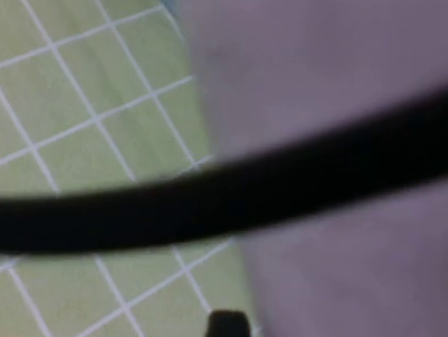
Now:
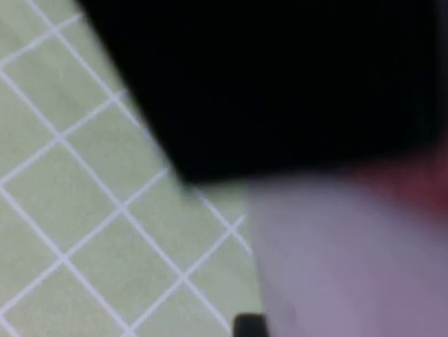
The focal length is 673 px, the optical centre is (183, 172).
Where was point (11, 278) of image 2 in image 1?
[76, 317]
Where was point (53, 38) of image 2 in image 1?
[149, 101]
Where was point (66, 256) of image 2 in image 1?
[128, 307]
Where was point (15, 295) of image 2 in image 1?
[76, 334]
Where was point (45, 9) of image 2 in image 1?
[147, 75]
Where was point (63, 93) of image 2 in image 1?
[150, 153]
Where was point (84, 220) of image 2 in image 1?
[150, 275]
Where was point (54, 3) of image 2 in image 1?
[156, 71]
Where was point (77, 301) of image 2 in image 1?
out of view
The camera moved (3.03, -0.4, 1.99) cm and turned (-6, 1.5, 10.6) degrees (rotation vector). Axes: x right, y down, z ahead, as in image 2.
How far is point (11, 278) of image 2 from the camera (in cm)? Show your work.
Match in image 1: (76, 317)
Lens distortion: small
With the camera's turn undone = (76, 317) rotated by (6, -1.5, -10.6) degrees = (82, 264)
Parallax in x = 82 - 11 = 71 px
Pixels from centre = 82 - 183 = -101 px
Depth = (focal length · move right - pixels from centre · move ahead) / parallax = (673 · 3.03 - (-101) · 1.99) / 71 = (2039.19 - (-200.99)) / 71 = 2240.18 / 71 = 31.6 cm
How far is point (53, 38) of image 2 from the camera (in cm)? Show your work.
Match in image 1: (149, 101)
Lens distortion: small
With the camera's turn undone = (149, 101) rotated by (6, -1.5, -10.6) degrees = (111, 38)
Parallax in x = 111 - 53 = 58 px
Pixels from centre = 111 - 183 = -72 px
Depth = (focal length · move right - pixels from centre · move ahead) / parallax = (673 · 3.03 - (-72) · 1.99) / 58 = (2039.19 - (-143.28)) / 58 = 2182.47 / 58 = 37.6 cm
